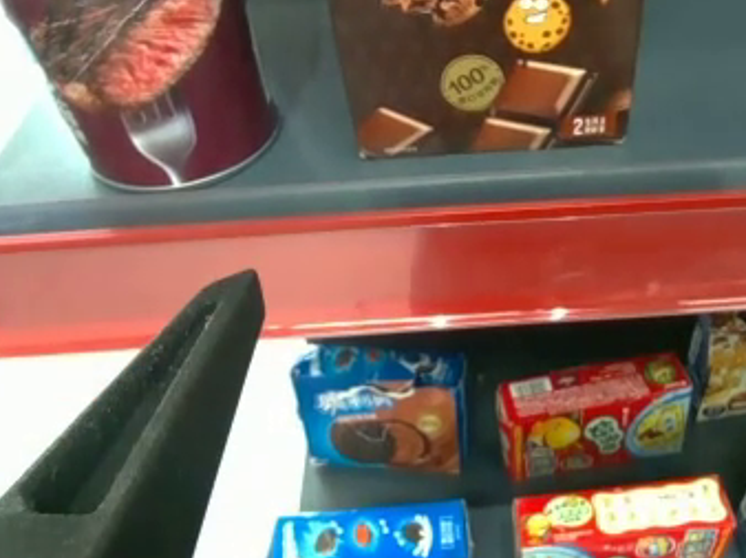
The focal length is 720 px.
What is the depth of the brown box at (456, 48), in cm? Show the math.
Actual span: about 8.5 cm
Edges: (338, 48), (636, 48)
Span in pixels = 636 - 338 = 298 px
Depth = focal length * actual span / span in pixels = 720 * 8.5 / 298 = 20.5 cm
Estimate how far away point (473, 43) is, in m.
0.203
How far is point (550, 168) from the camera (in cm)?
22.3
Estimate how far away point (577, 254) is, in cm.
22.5
